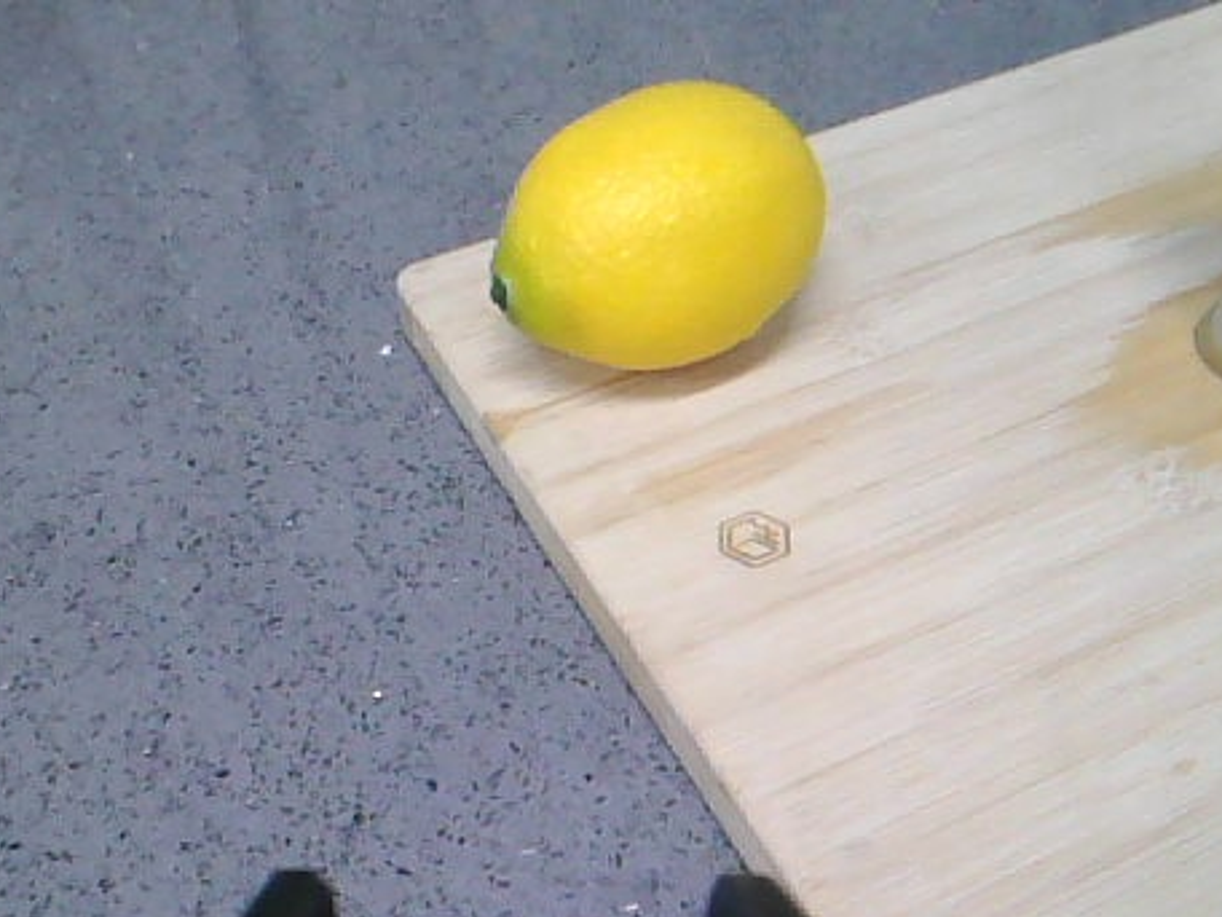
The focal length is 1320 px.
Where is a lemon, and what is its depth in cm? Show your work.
Location: (663, 229)
Endpoints: (521, 179), (808, 268)
Size in the image = √((808 − 521)² + (268 − 179)²) = 300 px
Actual size ≈ 7.3 cm
Distance = focal length × actual size ÷ size in the image = 1320 × 7.3 ÷ 300 = 32.1 cm
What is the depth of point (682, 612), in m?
0.291
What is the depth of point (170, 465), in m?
0.356
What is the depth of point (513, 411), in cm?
33.5
